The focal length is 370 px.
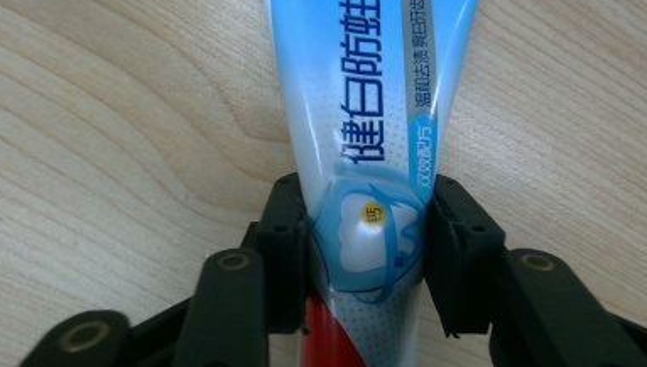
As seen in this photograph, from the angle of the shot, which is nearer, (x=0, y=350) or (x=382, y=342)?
(x=382, y=342)

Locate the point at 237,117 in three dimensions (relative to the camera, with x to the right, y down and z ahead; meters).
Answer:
(-0.026, -0.020, 0.111)

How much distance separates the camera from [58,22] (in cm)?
10.8

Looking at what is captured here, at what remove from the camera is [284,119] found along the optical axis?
0.112 m

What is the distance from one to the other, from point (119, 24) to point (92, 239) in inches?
2.61

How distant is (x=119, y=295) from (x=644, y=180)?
0.173m

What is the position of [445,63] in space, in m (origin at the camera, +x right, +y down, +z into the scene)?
(0.026, -0.026, 0.077)

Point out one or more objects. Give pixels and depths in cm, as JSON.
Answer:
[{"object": "toothpaste tube", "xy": [367, 119], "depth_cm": 7.6}]

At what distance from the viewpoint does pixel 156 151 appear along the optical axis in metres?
0.113

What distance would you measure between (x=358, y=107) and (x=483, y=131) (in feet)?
0.185

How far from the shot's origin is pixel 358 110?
7.6cm

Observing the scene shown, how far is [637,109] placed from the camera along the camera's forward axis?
111mm

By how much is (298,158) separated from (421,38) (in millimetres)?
36

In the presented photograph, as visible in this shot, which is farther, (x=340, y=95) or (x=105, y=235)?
(x=105, y=235)

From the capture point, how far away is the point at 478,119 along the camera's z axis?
0.367 ft

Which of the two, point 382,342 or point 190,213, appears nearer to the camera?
point 382,342

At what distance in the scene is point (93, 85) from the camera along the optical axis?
11.0cm

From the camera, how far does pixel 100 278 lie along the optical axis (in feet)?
0.391
